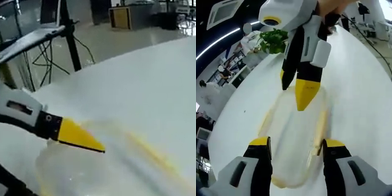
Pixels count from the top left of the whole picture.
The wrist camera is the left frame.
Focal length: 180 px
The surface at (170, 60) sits 0.52m from the camera.
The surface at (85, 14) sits 5.26m from the camera.
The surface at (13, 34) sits 4.83m from the camera.
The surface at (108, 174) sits 0.21m from the camera.
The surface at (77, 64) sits 0.84m from the camera.
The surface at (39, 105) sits 0.15m from the camera.
